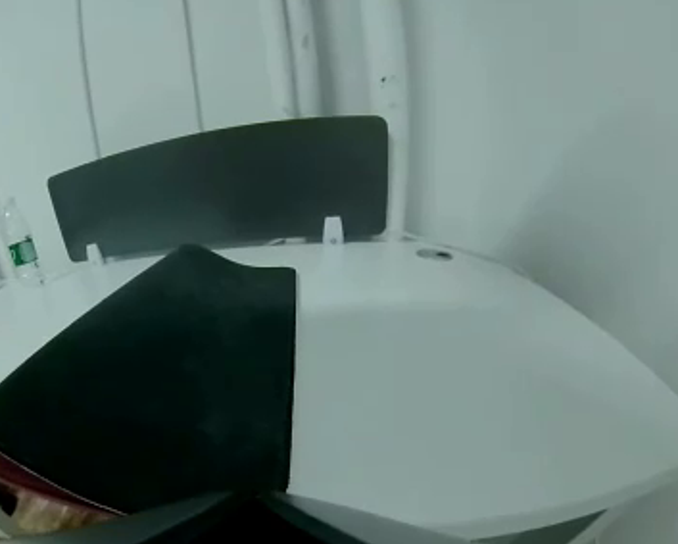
Q1. Find the distance between pixel x=488, y=404 and the camera.
A1. 0.190 m

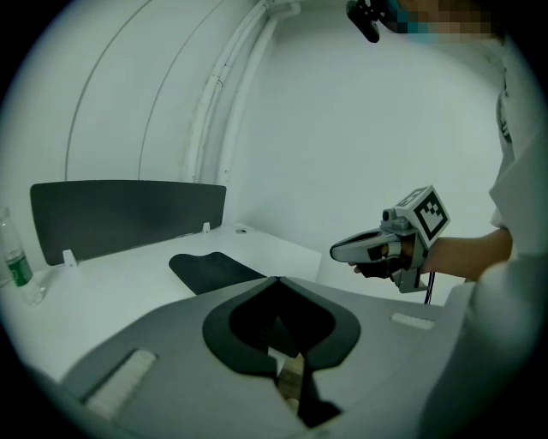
Q2. Find the distance between pixel x=368, y=148 and the camera.
A2. 0.569 m

